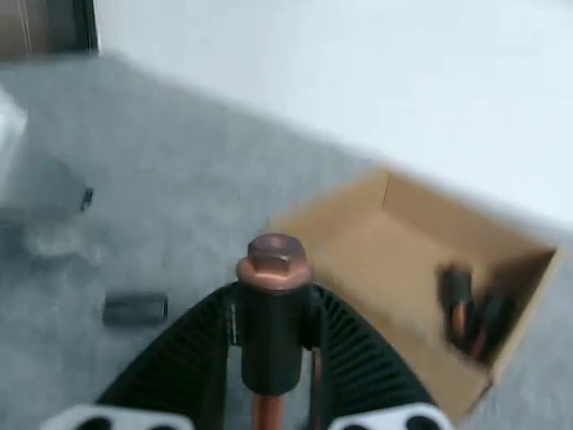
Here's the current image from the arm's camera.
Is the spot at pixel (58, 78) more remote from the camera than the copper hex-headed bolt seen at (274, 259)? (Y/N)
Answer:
Y
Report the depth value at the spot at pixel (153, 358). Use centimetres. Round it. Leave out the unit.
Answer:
9
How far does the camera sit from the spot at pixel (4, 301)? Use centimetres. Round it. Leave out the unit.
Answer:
24
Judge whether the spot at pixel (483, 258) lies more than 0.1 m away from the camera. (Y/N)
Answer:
Y
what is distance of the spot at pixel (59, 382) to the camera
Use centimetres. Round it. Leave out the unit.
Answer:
21
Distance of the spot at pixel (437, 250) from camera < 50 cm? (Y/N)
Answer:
Y
